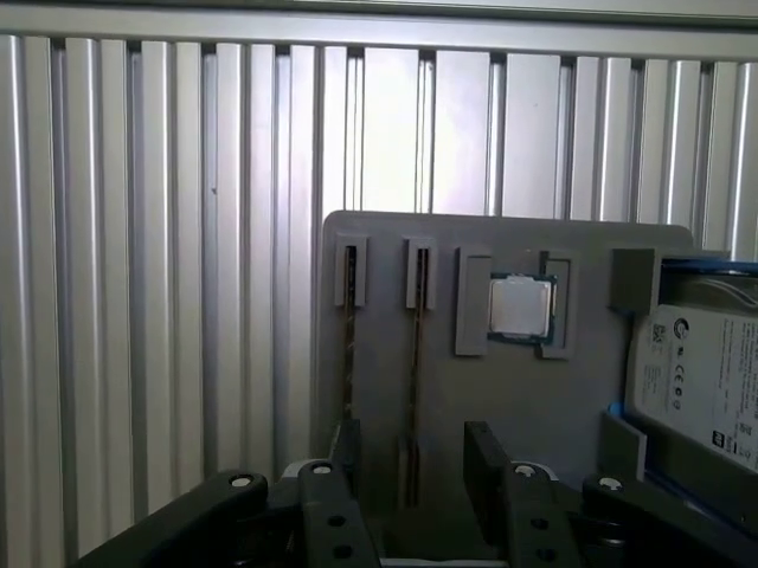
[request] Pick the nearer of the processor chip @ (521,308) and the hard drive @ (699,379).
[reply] the hard drive
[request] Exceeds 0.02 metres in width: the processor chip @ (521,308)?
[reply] yes
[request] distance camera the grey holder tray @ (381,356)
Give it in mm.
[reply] 256 millimetres
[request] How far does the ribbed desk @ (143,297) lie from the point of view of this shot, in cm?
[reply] 25.9 centimetres
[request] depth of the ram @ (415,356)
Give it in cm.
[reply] 25.6 centimetres
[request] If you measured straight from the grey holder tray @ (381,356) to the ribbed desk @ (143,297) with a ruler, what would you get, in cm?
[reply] 13.6 centimetres
